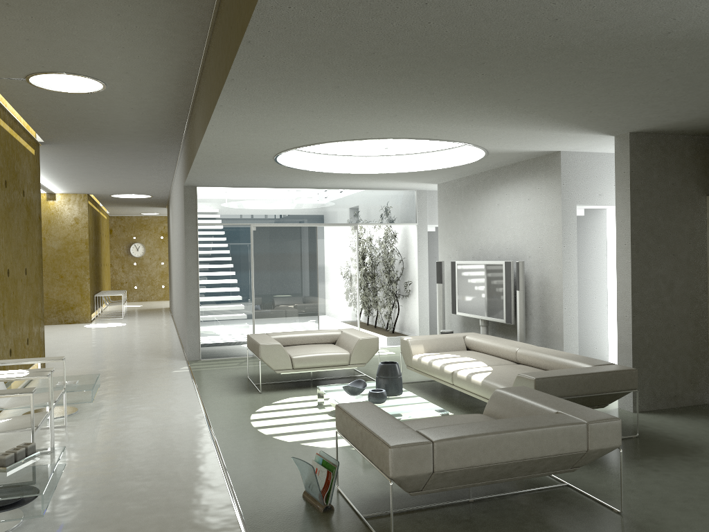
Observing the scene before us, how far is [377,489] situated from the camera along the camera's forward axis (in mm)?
4105

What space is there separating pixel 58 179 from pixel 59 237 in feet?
10.1

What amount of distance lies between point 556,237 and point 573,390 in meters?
2.50

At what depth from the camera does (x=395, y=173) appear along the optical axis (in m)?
8.50

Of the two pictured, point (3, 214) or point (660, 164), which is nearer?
point (660, 164)

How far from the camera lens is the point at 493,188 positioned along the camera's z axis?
8.27 metres

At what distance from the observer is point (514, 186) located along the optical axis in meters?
7.77

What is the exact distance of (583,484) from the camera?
13.5 ft

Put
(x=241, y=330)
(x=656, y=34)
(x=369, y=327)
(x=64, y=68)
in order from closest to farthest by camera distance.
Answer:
1. (x=656, y=34)
2. (x=64, y=68)
3. (x=241, y=330)
4. (x=369, y=327)

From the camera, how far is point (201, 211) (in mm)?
9540

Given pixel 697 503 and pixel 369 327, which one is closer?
pixel 697 503

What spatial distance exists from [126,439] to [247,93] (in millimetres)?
3190

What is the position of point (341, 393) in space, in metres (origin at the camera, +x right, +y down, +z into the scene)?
(-0.13, 1.27, 6.13)

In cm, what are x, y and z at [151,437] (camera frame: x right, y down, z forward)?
(-179, 151, 541)

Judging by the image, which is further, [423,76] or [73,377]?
[73,377]

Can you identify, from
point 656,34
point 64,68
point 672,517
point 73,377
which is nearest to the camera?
point 656,34

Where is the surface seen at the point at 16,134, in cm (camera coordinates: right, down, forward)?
(-413, -160, 750)

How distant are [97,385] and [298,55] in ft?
15.5

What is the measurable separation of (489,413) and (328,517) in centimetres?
141

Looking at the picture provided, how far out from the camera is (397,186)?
398 inches

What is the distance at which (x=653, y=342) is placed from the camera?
600cm

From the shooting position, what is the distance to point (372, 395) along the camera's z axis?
5623 mm

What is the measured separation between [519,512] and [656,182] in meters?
3.80
